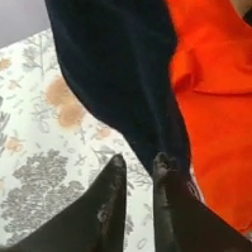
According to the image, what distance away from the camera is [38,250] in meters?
0.080

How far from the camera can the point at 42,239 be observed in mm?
86

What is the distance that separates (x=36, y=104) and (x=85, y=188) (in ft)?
0.451

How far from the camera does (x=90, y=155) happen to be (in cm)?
45.5

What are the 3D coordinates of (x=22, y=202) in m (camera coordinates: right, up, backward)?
(-0.093, -0.068, -0.455)

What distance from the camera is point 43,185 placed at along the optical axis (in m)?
0.456

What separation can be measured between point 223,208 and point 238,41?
167mm

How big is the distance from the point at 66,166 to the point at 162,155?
32.2 centimetres

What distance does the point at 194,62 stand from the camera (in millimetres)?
441

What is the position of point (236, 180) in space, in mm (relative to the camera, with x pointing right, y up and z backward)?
(81, -40, -364)

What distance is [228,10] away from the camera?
18.50 inches

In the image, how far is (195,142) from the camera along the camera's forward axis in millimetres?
404

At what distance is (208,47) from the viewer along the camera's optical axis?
0.454 m

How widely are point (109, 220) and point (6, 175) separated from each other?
40.5 cm
